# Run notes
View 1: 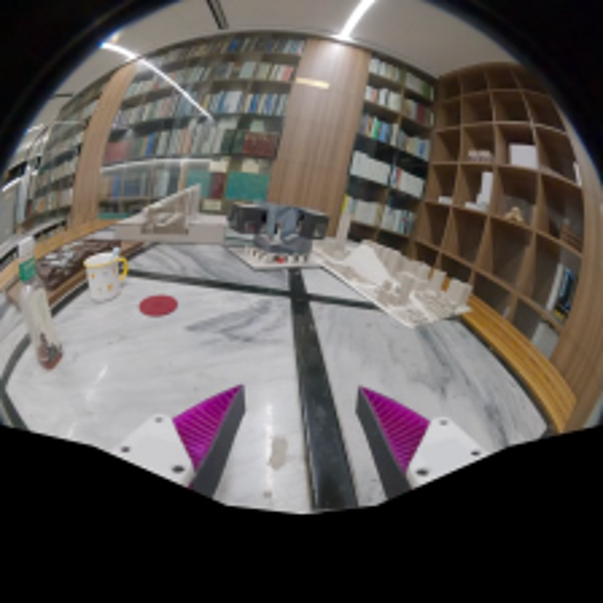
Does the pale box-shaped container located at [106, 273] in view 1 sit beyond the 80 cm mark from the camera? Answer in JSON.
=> {"estimate": false}
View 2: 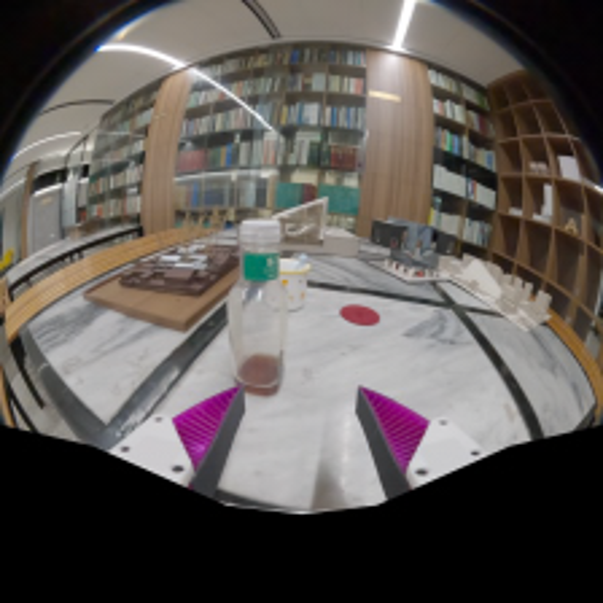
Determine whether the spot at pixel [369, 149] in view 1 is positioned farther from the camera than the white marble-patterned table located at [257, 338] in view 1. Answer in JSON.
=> {"estimate": true}
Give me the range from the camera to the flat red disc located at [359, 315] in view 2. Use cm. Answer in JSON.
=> {"estimate_cm": 51}
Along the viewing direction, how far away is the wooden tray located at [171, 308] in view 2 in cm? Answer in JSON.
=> {"estimate_cm": 43}
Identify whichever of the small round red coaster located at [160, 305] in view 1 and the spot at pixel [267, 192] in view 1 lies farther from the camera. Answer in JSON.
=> {"estimate": "spot at pixel [267, 192] in view 1"}
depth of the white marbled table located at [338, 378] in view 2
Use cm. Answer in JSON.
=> {"estimate_cm": 32}
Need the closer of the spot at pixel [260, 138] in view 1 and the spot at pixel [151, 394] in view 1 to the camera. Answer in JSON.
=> {"estimate": "spot at pixel [151, 394] in view 1"}
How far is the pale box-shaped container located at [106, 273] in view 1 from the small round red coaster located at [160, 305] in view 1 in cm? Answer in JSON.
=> {"estimate_cm": 15}
